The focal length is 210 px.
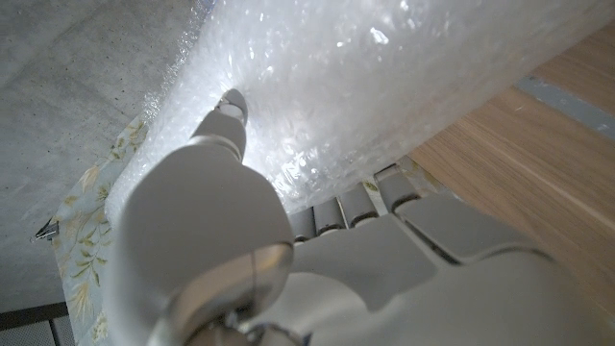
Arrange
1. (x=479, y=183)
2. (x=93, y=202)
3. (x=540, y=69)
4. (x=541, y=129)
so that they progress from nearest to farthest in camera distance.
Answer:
(x=540, y=69), (x=541, y=129), (x=479, y=183), (x=93, y=202)

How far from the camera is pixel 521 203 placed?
335mm

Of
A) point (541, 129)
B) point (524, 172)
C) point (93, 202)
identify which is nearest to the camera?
point (541, 129)

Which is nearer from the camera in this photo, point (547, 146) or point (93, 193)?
point (547, 146)

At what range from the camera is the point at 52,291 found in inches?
42.28

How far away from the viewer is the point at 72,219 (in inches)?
26.36

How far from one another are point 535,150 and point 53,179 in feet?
4.326

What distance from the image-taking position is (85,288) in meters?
0.549

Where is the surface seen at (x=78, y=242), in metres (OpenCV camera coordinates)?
(-0.644, 0.168, 0.613)

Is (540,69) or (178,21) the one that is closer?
(540,69)

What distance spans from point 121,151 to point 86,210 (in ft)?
0.630

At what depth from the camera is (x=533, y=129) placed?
251mm

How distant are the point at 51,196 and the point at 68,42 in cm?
54.8

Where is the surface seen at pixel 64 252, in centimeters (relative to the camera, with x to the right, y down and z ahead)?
(-69.4, 19.7, 62.4)

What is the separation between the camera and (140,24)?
67.3 centimetres

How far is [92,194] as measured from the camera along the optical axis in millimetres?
684

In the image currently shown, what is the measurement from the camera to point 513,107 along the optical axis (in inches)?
9.88

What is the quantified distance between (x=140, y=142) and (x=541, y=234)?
0.993 m

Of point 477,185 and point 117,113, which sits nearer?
point 477,185

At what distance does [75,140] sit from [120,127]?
0.457ft

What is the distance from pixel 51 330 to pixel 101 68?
124.3 cm

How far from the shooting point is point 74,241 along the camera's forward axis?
62.3 cm

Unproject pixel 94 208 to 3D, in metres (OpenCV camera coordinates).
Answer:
(-0.640, 0.083, 0.657)
